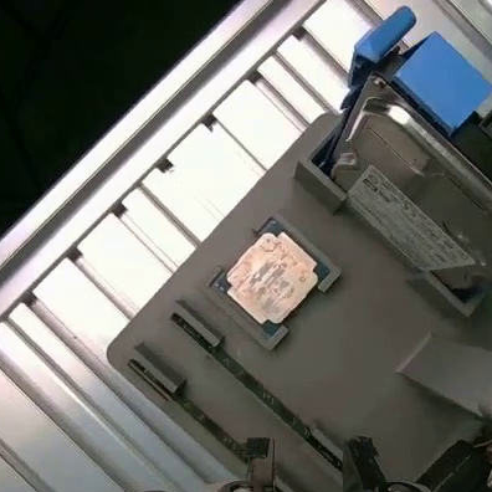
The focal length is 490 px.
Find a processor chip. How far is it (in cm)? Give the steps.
Pixel: (273, 276)
Edges: (244, 308), (300, 247)
Span in pixels = √((300 - 244)² + (308 - 247)²) = 83 px
Actual span ≈ 4.9 cm
Distance from the camera = focal length × actual span / span in pixels = 490 × 4.9 / 83 = 28.9 cm
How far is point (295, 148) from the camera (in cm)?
30.2
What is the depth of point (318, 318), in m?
0.300
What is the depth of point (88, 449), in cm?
30.8
